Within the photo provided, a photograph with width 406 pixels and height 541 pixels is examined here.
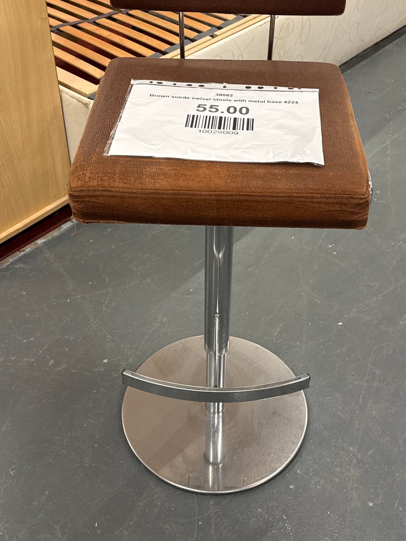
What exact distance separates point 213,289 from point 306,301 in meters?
0.58

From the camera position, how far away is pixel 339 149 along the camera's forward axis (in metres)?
1.11

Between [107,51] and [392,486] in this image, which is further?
[107,51]

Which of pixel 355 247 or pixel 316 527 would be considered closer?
pixel 316 527

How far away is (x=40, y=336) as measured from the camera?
1832 millimetres

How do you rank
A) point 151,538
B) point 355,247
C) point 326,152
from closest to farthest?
point 326,152, point 151,538, point 355,247

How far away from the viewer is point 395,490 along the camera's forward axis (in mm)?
1521

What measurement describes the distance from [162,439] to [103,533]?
24 cm

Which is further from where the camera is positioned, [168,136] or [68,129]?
[68,129]

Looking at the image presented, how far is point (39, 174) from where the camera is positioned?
2041 millimetres

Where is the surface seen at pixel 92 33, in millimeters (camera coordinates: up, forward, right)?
(853, 2404, -396)

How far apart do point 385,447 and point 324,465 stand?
15cm

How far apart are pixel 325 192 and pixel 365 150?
1.63 metres

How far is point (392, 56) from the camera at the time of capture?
10.0 feet

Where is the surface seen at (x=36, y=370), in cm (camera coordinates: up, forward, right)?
(-24, 175, -41)

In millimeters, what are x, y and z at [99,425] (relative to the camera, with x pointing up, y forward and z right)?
(-356, 1645, -239)

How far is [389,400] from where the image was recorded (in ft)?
5.57

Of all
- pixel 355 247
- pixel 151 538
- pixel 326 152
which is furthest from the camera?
pixel 355 247

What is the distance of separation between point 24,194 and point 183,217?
1.11m

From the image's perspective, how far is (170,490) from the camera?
5.01 ft

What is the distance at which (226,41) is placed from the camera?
2262 mm

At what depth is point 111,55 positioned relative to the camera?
2.27 metres

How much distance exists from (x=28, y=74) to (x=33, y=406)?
2.87 ft
